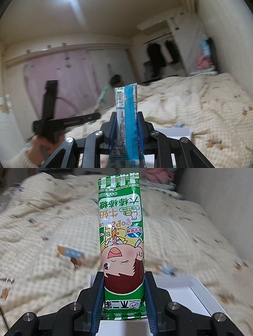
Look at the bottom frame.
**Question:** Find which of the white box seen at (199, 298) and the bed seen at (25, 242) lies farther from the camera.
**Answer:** bed

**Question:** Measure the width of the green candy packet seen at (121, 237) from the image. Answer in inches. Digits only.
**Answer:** 1.3

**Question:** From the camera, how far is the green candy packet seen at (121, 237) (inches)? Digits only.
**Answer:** 4.6

